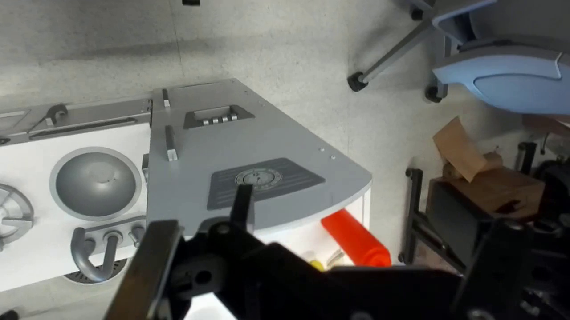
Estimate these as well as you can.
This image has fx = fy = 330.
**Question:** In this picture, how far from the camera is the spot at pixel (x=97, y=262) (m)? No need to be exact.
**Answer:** Maybe 0.69m.

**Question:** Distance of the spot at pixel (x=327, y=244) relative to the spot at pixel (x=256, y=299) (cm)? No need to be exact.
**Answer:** I get 31cm.

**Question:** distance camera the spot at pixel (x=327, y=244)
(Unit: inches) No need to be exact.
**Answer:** Somewhere near 16in.

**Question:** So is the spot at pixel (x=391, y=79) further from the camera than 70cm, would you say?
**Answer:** Yes

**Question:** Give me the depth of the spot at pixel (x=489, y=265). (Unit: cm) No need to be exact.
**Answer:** 9cm.

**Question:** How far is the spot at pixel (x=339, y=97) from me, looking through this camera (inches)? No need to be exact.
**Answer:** About 49in.

